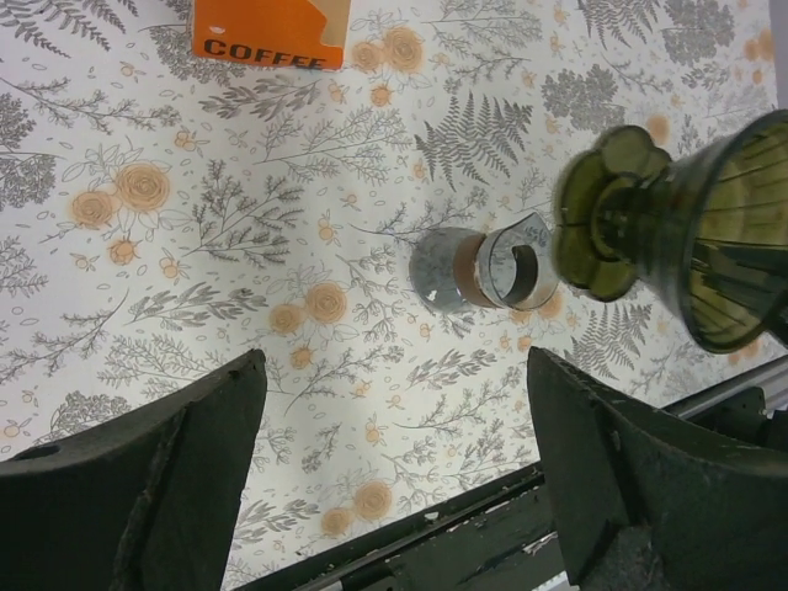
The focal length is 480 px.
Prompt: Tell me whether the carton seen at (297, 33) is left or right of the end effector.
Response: For the carton seen at (297, 33), it's left.

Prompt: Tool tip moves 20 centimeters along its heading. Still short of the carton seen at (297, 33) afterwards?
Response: Yes

